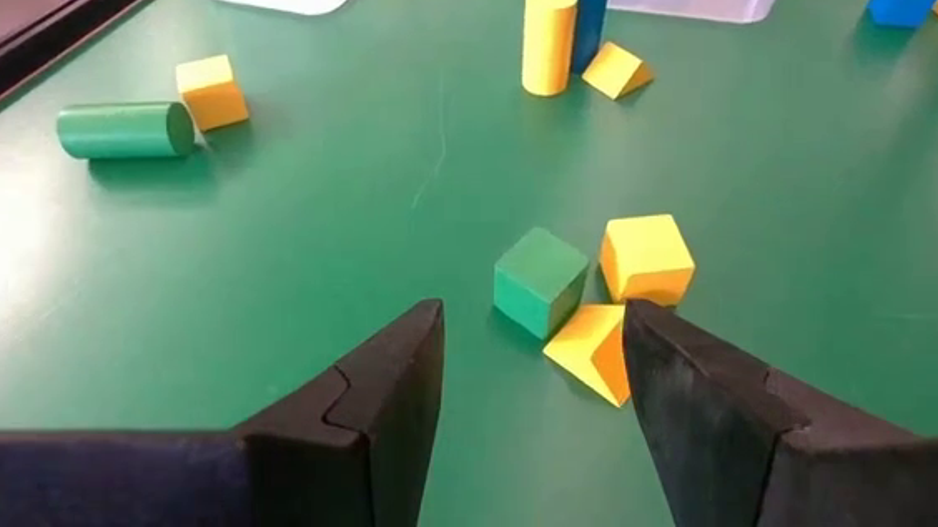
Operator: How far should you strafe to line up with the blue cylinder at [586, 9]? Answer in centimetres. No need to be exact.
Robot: right: 5 centimetres
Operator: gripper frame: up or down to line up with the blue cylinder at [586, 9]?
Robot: up
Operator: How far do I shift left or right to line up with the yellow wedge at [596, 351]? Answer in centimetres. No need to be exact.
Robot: right: 3 centimetres
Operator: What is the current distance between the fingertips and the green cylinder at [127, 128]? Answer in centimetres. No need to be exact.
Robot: approximately 29 centimetres
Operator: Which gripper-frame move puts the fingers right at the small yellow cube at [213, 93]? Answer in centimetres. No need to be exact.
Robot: left: 18 centimetres / up: 2 centimetres / forward: 23 centimetres
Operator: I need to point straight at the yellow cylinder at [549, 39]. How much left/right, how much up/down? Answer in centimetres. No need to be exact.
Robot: right: 2 centimetres / up: 5 centimetres
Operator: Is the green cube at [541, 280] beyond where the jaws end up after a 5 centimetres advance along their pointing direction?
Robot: yes
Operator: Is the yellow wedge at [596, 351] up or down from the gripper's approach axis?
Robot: down
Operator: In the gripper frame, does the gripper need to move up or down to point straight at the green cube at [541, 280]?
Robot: down
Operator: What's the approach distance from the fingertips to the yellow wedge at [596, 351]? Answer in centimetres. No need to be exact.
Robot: approximately 9 centimetres
